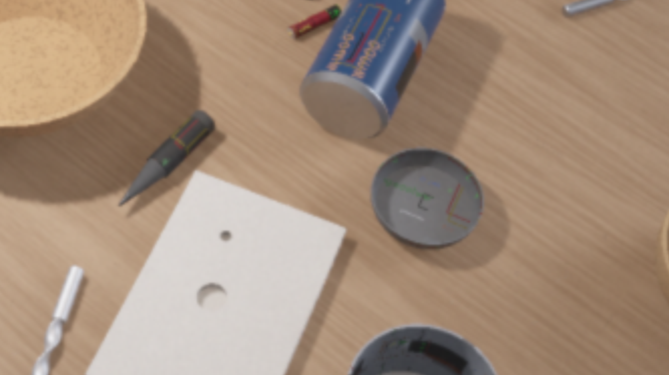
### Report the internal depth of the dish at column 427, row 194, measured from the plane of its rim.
15 millimetres

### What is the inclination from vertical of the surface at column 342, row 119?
0 deg

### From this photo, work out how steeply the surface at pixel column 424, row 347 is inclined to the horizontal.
89 deg

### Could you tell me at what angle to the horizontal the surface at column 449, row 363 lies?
88 deg

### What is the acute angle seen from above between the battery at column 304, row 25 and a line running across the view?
35 deg

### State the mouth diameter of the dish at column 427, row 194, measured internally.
73 millimetres

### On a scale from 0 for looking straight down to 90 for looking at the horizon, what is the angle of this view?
32 deg

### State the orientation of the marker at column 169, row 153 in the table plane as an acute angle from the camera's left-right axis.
54 deg

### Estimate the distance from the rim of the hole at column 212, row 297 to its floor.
7 millimetres

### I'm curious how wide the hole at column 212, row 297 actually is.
20 millimetres

